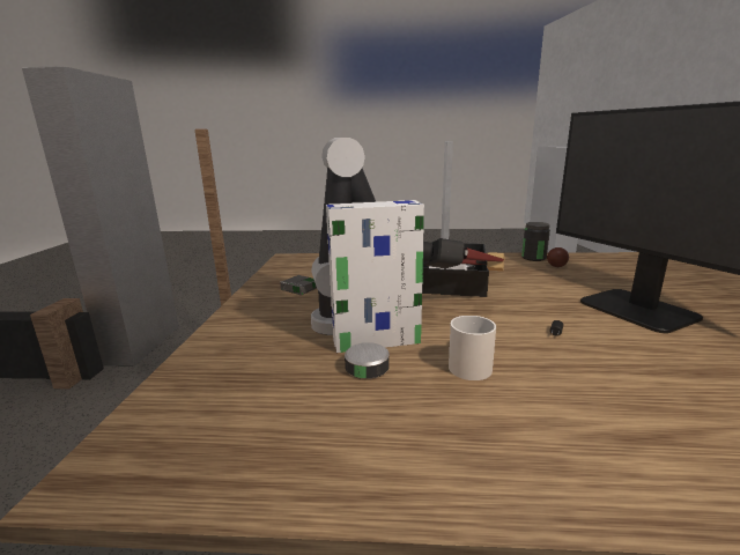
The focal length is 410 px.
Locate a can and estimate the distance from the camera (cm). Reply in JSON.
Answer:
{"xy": [367, 361], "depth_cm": 74.2}

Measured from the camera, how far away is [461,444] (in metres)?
0.586

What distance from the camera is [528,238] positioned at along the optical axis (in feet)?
4.623

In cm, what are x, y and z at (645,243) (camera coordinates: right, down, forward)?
(65.5, -8.1, 96.6)

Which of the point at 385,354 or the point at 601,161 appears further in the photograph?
the point at 601,161

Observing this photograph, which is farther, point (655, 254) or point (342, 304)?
point (655, 254)

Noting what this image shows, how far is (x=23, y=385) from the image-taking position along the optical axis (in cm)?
218.1

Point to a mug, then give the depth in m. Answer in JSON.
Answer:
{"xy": [472, 348], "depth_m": 0.718}

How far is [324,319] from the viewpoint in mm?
917

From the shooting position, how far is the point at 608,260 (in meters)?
1.412

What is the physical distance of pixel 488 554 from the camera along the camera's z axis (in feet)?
1.462

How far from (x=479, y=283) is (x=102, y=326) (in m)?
2.145

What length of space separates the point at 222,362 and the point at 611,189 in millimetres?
1003

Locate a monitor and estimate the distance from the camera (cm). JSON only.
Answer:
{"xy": [655, 198], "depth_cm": 93.2}

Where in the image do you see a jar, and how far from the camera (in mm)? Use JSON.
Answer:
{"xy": [535, 241], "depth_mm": 1396}

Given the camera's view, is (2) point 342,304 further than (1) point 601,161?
No

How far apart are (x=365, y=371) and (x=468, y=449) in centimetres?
23.1

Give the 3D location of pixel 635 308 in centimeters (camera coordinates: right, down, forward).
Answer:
(65.4, 7.6, 100.3)

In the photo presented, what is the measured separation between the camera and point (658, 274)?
0.961m

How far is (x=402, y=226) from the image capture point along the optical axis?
0.783 meters

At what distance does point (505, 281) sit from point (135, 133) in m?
2.252
